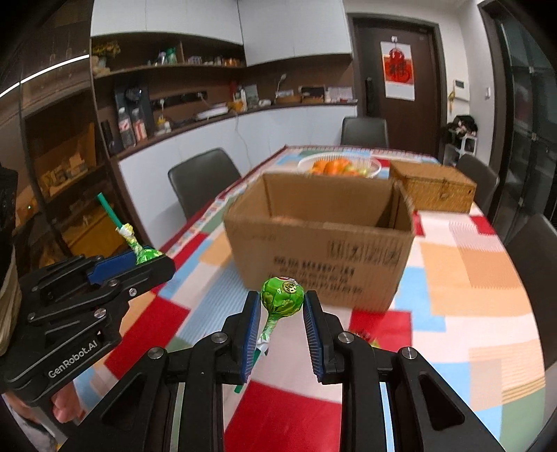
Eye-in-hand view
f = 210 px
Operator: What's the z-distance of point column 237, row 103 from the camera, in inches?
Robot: About 62.3 inches from the camera.
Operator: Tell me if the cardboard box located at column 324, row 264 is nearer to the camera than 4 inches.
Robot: No.
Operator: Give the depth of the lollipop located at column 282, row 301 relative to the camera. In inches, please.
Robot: Its depth is about 4.3 inches.
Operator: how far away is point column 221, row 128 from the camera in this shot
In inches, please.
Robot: About 53.0 inches from the camera.
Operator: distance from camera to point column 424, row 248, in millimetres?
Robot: Roughly 375 millimetres from the viewpoint.
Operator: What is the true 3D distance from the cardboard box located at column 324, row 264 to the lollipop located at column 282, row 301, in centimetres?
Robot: About 15.1 centimetres.
